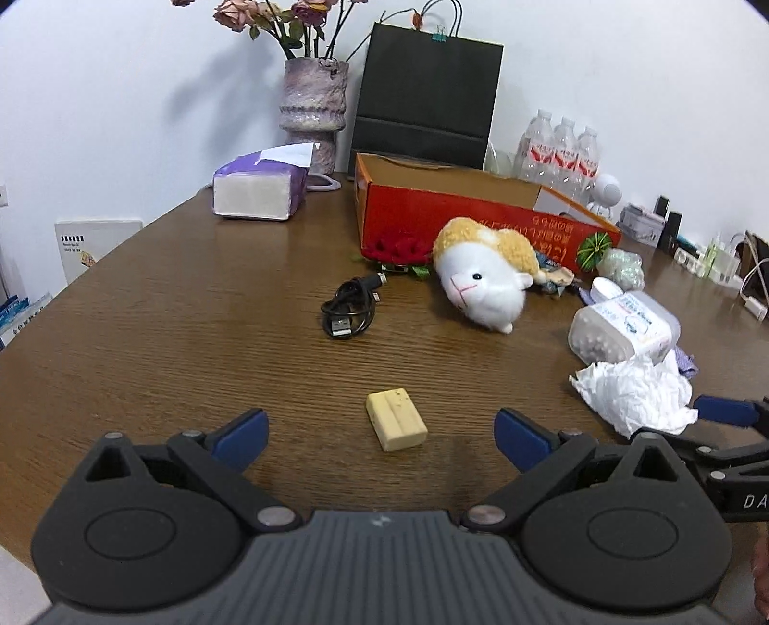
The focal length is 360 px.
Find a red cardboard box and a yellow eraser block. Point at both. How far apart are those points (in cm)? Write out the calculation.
Red cardboard box: pixel (433, 211), depth ≈ 34.3 cm
Yellow eraser block: pixel (397, 418), depth ≈ 17.3 cm
Gap across the image ≈ 16.3 cm
Depth gap = 34.3 − 17.3 = 17.0 cm
Total distance = √(gap across the image² + depth gap²) = √(16.3² + 17.0²) = 23.6 cm
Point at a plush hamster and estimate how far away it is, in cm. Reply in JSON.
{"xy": [485, 274], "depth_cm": 25.1}
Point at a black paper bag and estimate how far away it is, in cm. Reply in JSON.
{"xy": [428, 111], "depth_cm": 58.2}
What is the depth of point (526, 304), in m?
0.32
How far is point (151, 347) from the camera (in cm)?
20.3
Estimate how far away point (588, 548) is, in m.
0.04
